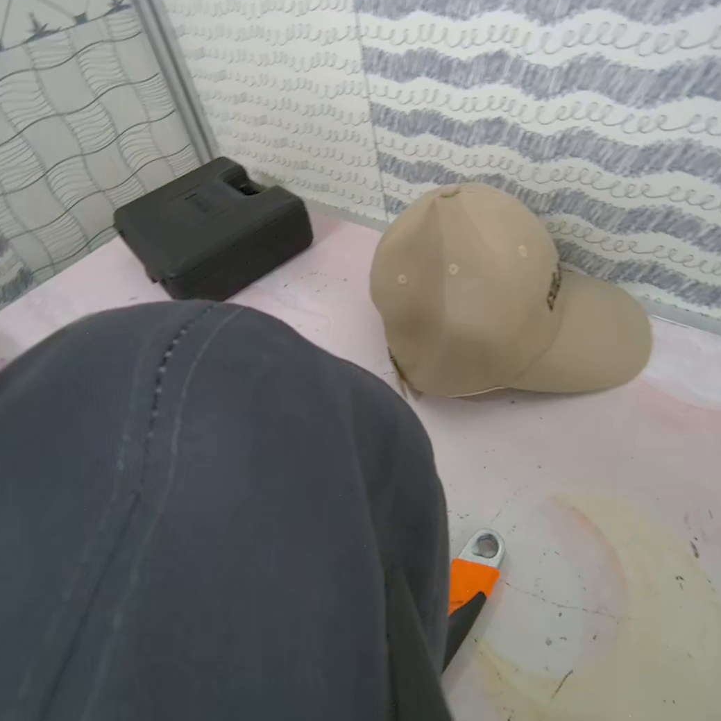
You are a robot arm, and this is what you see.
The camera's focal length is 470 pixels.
What's the physical length of the tan cap? In cm, please.
=> Around 23.6 cm long.
How far is the tan cap from me, looking through this camera? In cm, please.
=> It's 36.1 cm away.
